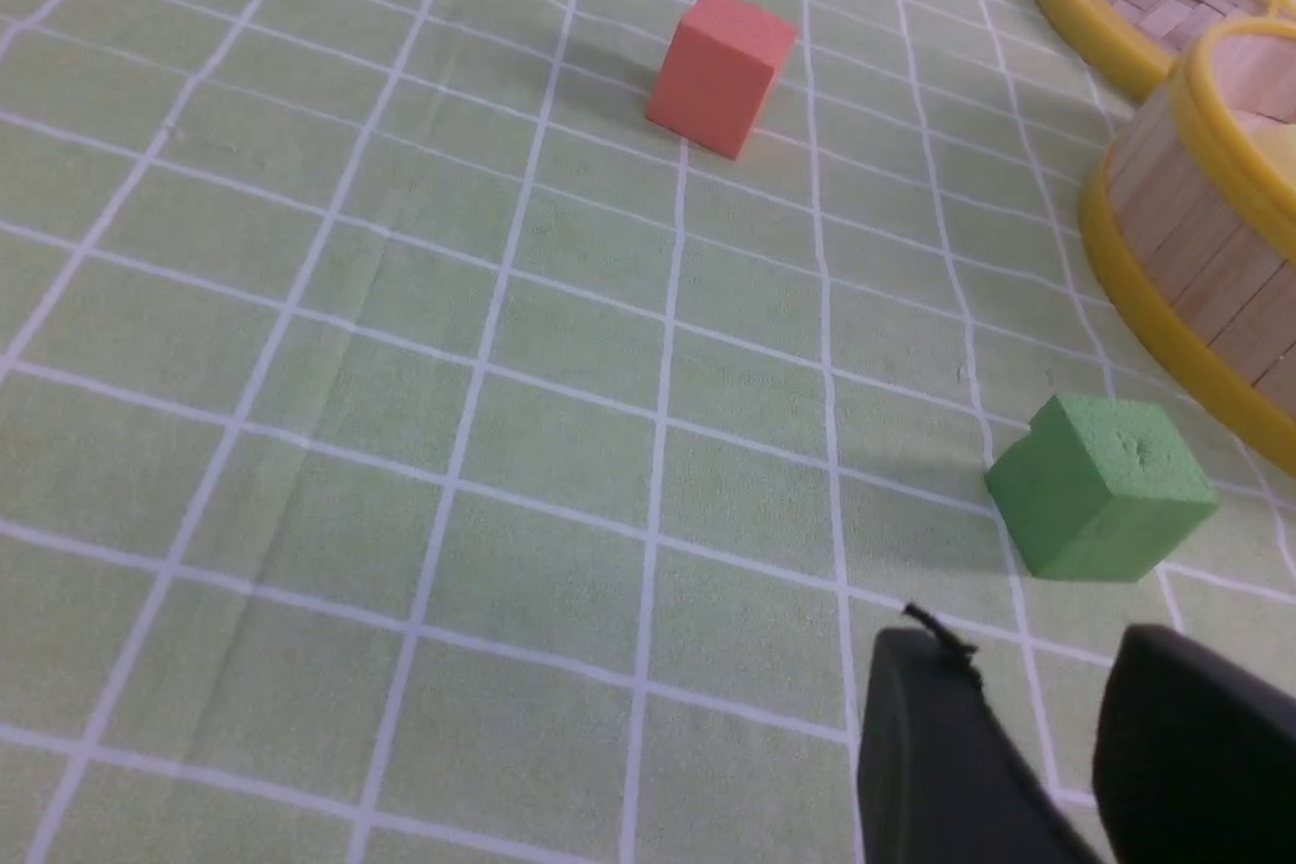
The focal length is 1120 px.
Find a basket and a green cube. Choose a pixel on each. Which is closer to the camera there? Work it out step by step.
Basket: at (1243, 286), depth ≈ 35.2 cm
Green cube: at (1104, 494), depth ≈ 26.9 cm
Depths: 26.9 < 35.2
Closer to the camera: green cube
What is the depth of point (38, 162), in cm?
28.0
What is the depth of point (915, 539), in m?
0.284
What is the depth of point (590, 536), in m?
0.253
